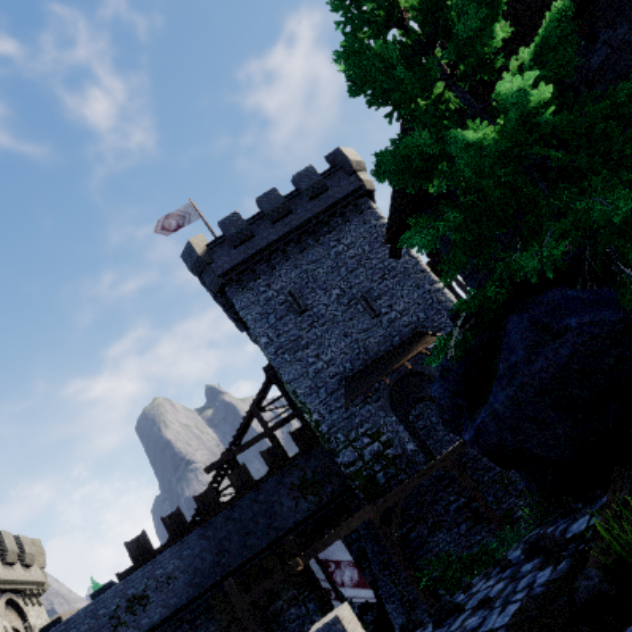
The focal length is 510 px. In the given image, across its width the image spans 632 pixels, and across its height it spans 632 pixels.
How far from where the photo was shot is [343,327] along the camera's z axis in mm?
26851

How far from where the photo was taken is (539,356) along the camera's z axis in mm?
6354

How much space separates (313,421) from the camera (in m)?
25.5

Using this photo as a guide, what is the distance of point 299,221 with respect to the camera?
94.6ft

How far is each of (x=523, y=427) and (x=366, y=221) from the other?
23.3 meters

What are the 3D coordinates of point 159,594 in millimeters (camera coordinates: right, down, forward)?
(-7435, 13319, 24679)

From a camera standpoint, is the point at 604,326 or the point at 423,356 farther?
the point at 423,356

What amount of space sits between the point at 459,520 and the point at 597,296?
1870cm

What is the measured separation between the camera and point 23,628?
93.6 feet

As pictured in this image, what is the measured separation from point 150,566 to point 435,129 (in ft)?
82.6

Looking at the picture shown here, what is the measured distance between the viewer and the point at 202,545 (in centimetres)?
2541

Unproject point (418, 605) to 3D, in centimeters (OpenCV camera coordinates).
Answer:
(426, 1192, 2079)

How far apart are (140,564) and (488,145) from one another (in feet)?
89.2

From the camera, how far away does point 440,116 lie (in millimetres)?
7491

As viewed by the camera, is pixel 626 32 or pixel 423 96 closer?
pixel 423 96

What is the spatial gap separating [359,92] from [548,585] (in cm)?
673

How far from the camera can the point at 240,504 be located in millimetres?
26069

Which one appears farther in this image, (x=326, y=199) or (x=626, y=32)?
(x=326, y=199)

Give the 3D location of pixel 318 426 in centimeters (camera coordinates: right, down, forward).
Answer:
(17, 547, 2533)

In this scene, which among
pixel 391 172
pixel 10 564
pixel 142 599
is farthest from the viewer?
pixel 10 564

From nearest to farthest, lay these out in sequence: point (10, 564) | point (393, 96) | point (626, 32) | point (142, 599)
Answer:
point (393, 96) < point (626, 32) < point (142, 599) < point (10, 564)

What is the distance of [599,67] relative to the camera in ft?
28.7

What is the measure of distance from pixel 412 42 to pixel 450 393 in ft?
18.4
